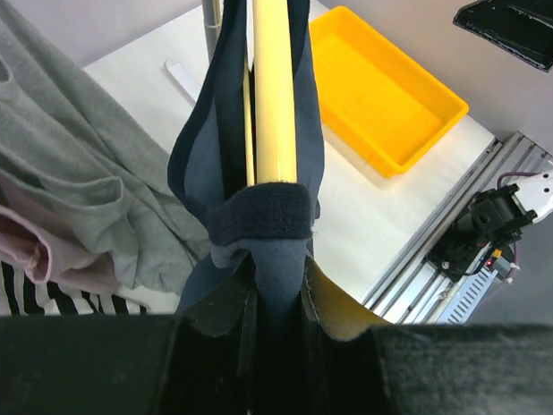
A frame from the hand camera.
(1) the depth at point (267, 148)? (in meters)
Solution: From the lens, point (267, 148) is about 0.099 meters away.
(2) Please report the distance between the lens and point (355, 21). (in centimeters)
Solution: The estimated depth of point (355, 21) from the camera is 78.6 centimeters.
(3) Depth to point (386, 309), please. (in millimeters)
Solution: Measured from the camera, point (386, 309) is 586 millimeters away.
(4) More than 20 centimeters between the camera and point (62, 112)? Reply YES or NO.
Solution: YES
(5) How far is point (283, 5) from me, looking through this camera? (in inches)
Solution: In this image, the depth of point (283, 5) is roughly 4.3 inches.
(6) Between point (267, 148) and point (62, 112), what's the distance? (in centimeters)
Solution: distance from point (267, 148) to point (62, 112) is roughly 40.6 centimeters
